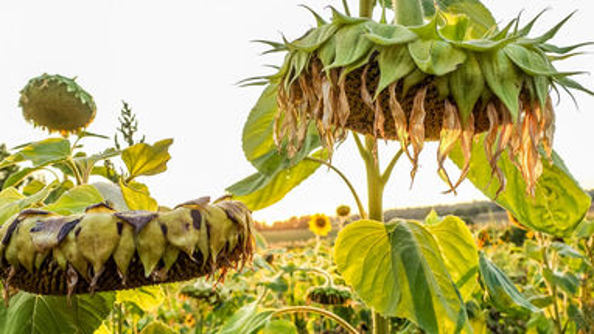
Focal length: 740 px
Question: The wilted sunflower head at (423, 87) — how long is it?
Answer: 0.250 m

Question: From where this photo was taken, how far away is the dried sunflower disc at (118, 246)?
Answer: 0.580 m

